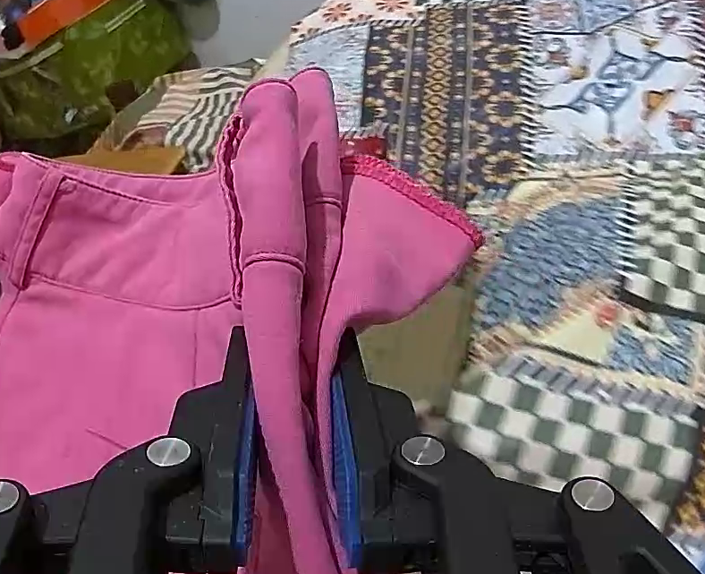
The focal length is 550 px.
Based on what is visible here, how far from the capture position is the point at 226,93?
91.0 centimetres

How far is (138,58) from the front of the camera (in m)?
1.384

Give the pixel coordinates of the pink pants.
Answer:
(114,299)

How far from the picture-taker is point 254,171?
0.134 m

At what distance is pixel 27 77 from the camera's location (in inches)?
51.70

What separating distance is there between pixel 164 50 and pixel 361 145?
119.7 centimetres

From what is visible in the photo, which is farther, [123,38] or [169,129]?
[123,38]

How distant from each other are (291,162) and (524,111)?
0.454 metres

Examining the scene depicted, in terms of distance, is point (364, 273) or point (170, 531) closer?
point (170, 531)

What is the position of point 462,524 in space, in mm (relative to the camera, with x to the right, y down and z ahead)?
(15, 32, 68)

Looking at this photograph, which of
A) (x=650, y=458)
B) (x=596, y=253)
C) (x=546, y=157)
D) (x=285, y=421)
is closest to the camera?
(x=285, y=421)

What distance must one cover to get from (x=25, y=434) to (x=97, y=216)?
0.092 metres

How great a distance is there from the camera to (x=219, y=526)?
7.0 cm

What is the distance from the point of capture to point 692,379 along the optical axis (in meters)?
0.254

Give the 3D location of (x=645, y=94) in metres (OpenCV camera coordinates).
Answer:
(0.271, -0.162, 0.428)

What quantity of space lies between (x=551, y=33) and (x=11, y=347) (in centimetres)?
58.8

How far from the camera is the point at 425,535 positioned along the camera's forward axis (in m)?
0.072

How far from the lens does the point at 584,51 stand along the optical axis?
51.9 cm
